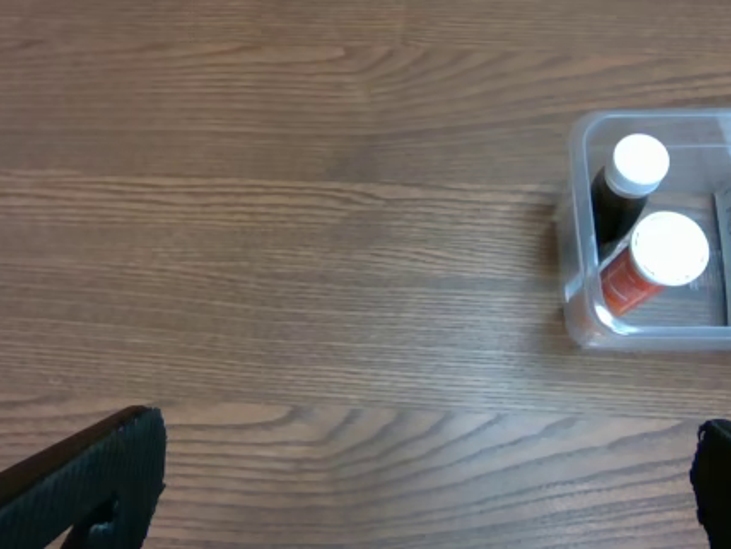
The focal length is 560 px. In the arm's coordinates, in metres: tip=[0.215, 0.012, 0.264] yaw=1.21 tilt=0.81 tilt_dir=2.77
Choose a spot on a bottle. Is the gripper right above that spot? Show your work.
Bottle: at (661, 260)
Spot straight below the gripper: (421, 445)
Gap right in the image ≈ 0.106 m
Gap up in the image ≈ 0.077 m
Image right, in the arm's axes = (cos(yaw), sin(yaw)) = (cos(1.21), sin(1.21)) = (0.353, 0.936)
Image up, in the arm's axes = (-sin(yaw), cos(yaw)) = (-0.936, 0.353)
Move = gap right * image right + gap up * image up = 0.106 * (0.353, 0.936) + 0.077 * (-0.936, 0.353) = (-0.035, 0.126) m
Goal = tip + move = (0.215, 0.012) + (-0.035, 0.126) = (0.180, 0.138) m
Distance to move = sqrt((-0.035)^2 + 0.126^2) = 0.131 m
Lined up (within 0.02 m)? 0.131 >= 0.02, so no
